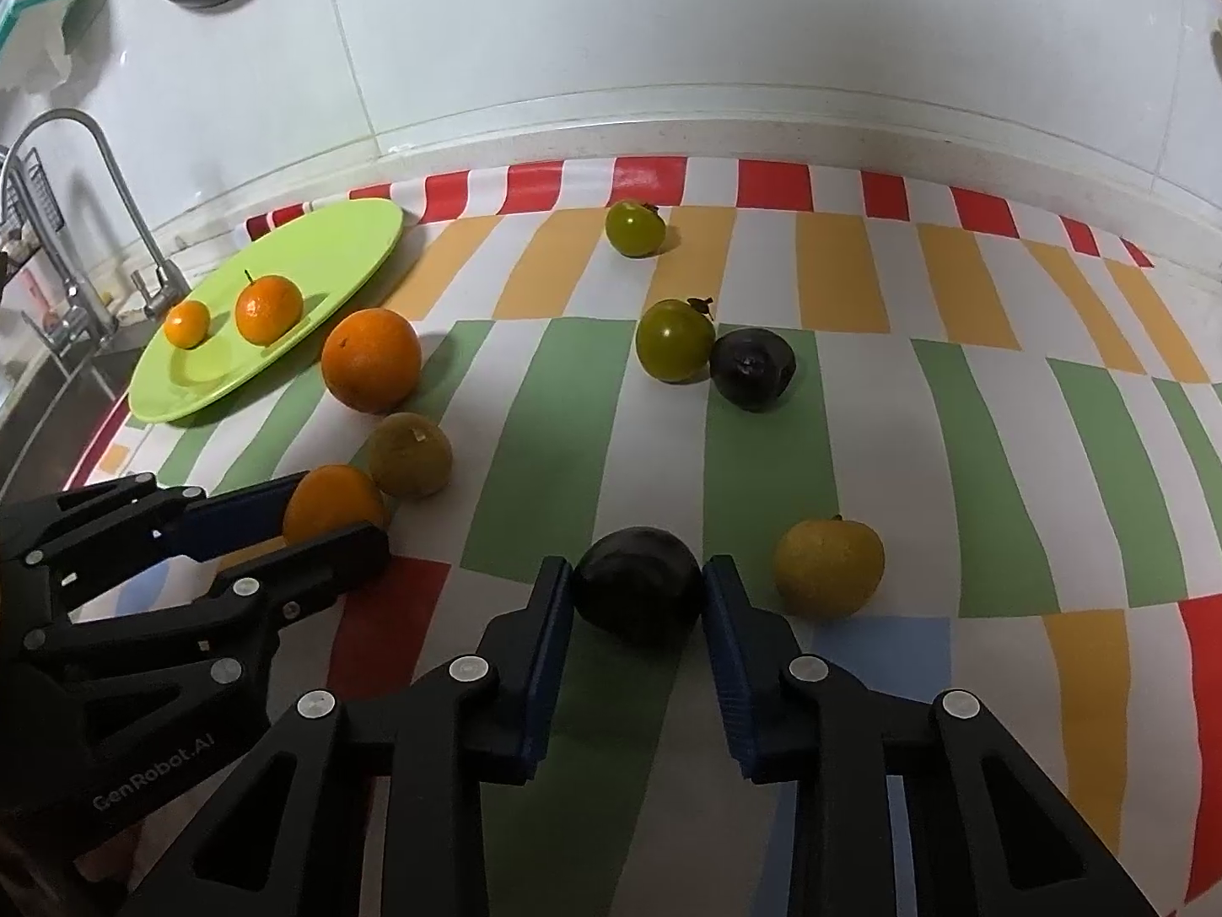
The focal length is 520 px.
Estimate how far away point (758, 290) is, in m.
0.213
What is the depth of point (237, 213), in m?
0.341
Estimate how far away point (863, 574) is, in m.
0.107
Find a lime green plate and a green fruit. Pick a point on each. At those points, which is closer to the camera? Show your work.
Lime green plate: pixel (331, 248), depth ≈ 29.0 cm
Green fruit: pixel (673, 340), depth ≈ 16.6 cm
Depths: 16.6 < 29.0
Closer to the camera: green fruit
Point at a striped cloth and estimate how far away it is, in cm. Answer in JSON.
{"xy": [1067, 439], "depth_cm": 14.3}
